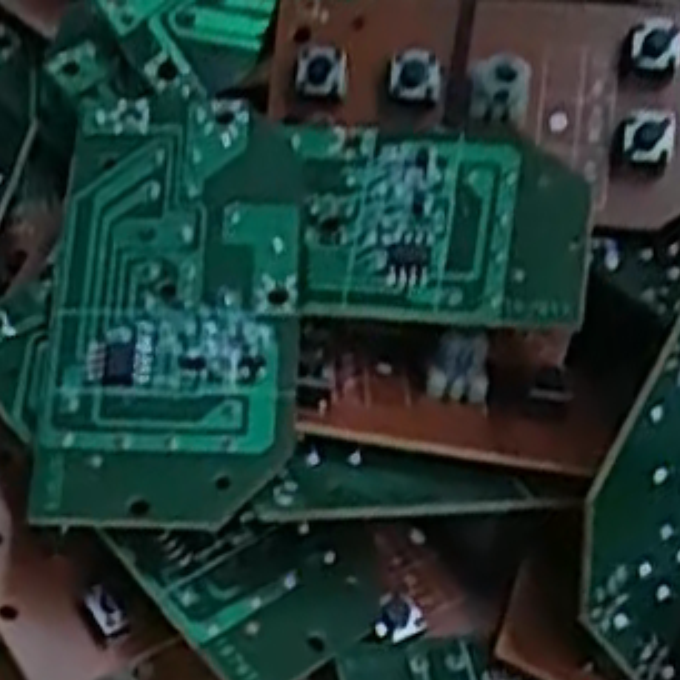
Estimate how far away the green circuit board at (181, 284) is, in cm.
17.2
